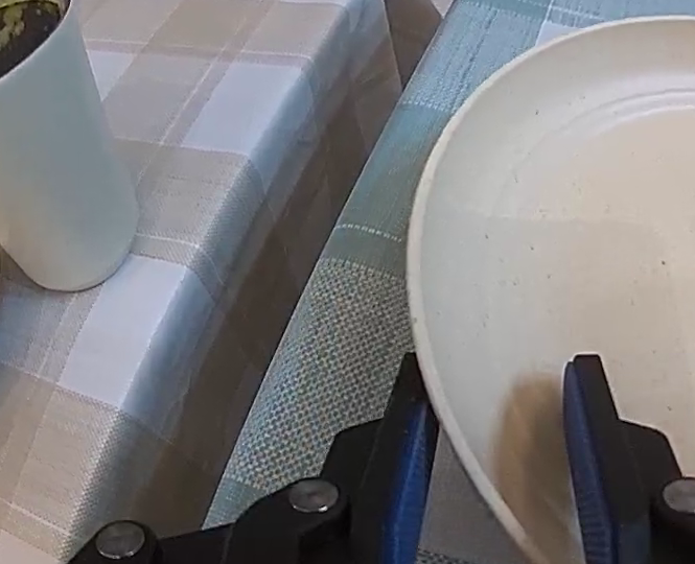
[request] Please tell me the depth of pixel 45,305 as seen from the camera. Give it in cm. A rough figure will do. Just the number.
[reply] 29
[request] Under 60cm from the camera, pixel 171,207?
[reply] yep
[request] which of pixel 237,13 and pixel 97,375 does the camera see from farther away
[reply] pixel 237,13
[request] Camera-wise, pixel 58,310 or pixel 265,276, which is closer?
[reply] pixel 58,310
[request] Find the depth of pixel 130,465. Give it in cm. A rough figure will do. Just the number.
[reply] 26
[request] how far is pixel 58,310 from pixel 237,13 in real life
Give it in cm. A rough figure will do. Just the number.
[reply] 24
